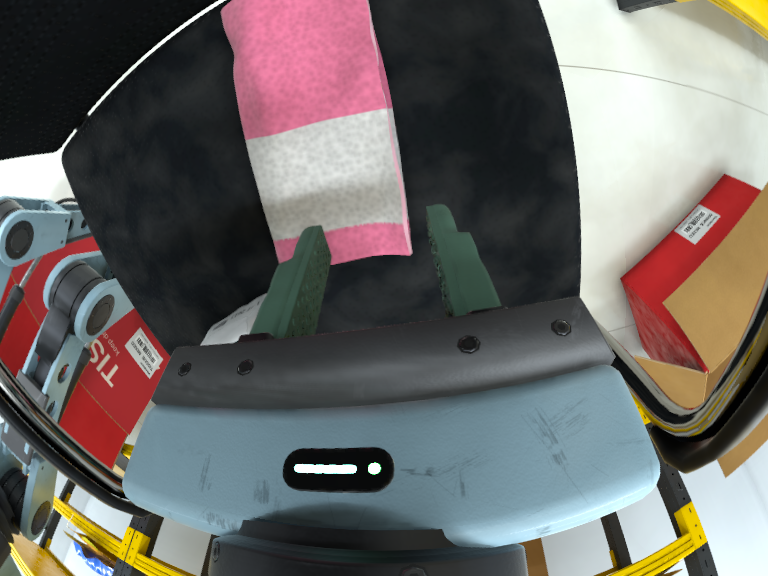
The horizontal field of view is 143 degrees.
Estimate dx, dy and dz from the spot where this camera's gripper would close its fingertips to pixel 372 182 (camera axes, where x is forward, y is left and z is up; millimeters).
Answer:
(40, 4, 40)

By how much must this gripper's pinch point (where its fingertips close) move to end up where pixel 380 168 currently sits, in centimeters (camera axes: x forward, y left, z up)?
(3.3, -0.1, 4.7)

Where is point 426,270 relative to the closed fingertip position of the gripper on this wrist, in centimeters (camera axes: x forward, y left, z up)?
(8.3, -3.6, -1.4)

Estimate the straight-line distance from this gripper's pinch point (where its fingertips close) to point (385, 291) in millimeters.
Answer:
99

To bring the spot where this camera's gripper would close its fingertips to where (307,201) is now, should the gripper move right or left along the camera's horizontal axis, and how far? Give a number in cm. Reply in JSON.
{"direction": "left", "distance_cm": 4.7}

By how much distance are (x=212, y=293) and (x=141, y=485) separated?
0.770 ft

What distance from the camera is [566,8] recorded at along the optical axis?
0.393m

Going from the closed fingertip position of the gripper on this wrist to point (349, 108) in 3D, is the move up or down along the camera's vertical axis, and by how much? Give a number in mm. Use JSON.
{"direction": "up", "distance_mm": 80}

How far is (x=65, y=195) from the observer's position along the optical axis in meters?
0.611

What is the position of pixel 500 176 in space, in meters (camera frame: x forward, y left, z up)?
(0.194, -0.081, 0.077)

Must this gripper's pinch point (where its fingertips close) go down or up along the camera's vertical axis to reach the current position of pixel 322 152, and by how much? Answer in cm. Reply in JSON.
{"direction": "up", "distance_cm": 5.8}

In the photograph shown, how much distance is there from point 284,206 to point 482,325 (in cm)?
16.8

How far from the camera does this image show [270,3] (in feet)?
0.380

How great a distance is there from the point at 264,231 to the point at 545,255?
8.69 inches

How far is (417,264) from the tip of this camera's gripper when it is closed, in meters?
0.087

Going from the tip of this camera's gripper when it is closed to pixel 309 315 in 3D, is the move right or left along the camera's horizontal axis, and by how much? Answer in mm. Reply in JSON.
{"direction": "left", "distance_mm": 25}

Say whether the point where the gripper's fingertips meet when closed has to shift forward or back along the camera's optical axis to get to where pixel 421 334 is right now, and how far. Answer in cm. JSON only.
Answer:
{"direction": "back", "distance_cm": 8.6}

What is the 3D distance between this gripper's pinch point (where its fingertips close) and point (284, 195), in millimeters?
80

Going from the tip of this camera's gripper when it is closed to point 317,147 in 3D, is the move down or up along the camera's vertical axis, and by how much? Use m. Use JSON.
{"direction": "up", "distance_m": 0.061}

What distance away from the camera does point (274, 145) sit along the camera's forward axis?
168mm
